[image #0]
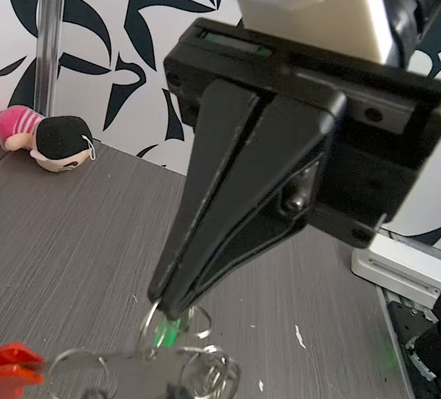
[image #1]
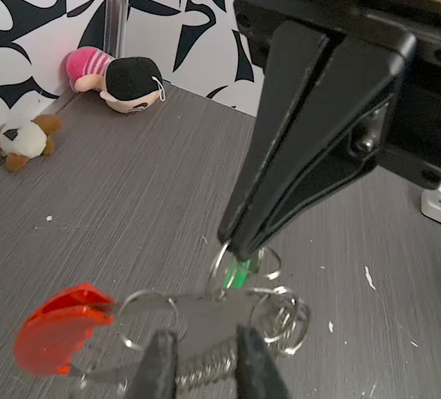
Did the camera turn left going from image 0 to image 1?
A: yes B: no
A
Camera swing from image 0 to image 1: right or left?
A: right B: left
B
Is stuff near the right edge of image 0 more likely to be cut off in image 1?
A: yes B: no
A
